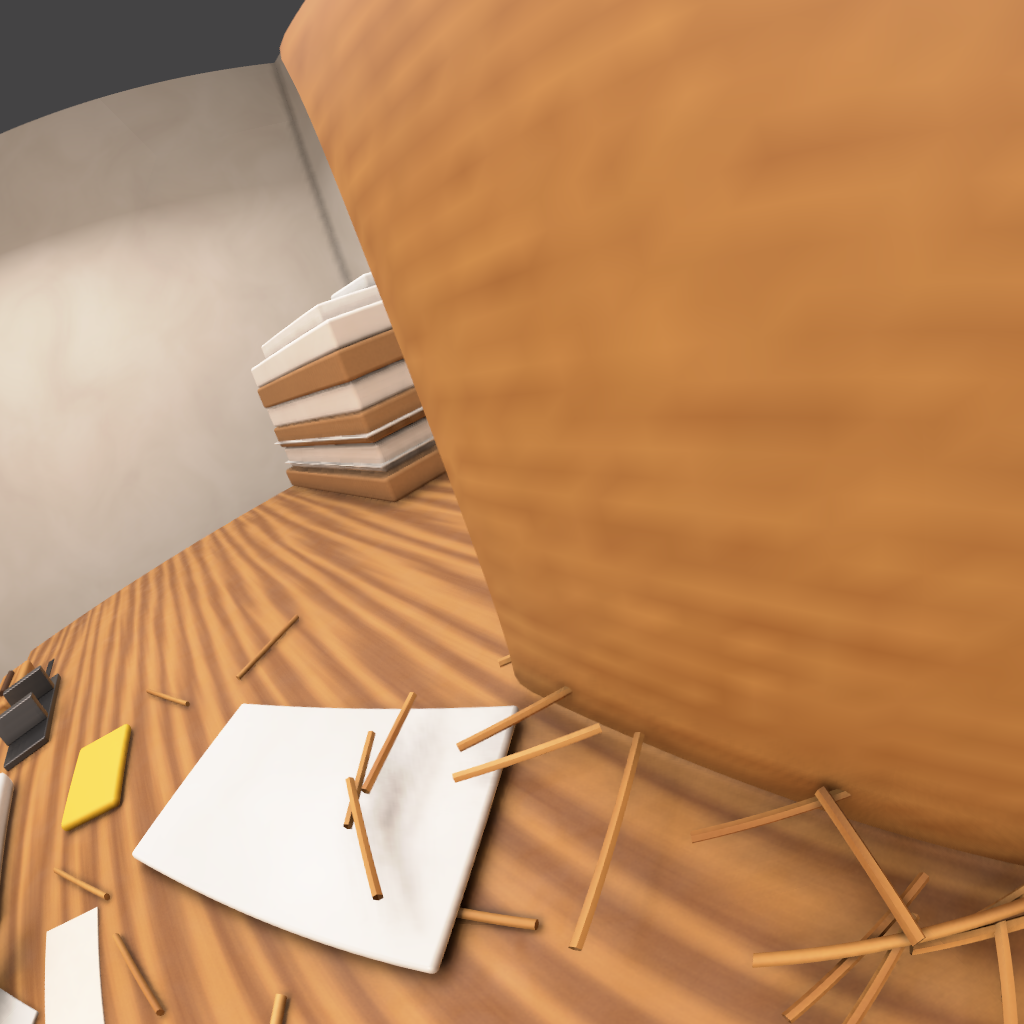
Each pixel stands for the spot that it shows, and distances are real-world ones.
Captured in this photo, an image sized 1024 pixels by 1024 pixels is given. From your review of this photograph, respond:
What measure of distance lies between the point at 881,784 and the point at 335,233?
251.5 cm

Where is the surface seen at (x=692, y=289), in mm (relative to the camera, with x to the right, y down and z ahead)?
(50, -62, 132)

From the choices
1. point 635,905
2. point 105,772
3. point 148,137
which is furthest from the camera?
point 148,137

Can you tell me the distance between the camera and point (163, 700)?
0.530 meters

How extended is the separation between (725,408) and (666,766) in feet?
0.771

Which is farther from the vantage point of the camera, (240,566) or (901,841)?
(240,566)

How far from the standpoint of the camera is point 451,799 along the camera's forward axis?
0.295 metres

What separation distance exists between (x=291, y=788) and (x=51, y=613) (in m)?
1.960

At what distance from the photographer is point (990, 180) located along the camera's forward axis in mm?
61

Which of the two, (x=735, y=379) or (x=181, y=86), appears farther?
(x=181, y=86)

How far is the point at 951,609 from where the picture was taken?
0.372ft

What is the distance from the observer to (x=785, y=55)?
0.252 ft

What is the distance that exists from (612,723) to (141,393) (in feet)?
6.837

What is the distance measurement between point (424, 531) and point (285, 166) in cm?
213.2

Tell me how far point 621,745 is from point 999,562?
26.2 cm

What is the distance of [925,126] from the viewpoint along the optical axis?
0.213 ft

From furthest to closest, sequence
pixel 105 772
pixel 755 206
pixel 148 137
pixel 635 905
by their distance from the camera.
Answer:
pixel 148 137, pixel 105 772, pixel 635 905, pixel 755 206

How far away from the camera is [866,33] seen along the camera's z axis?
0.060 m

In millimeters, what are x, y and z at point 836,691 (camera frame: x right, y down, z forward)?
(119, 66, 160)

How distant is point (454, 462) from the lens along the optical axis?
28.6cm

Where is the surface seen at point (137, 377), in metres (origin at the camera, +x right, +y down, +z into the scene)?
(-1.442, -0.518, 1.624)

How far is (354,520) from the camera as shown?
0.909 metres
